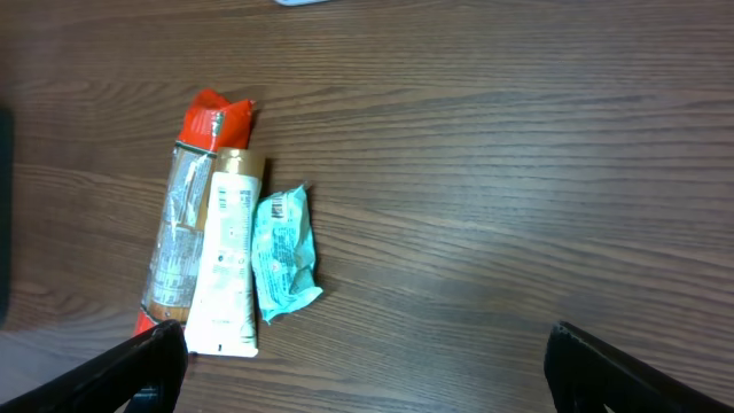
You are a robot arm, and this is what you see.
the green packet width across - 6 cm
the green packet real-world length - 11 cm
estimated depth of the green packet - 35 cm
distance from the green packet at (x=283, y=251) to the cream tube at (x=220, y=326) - 11 cm
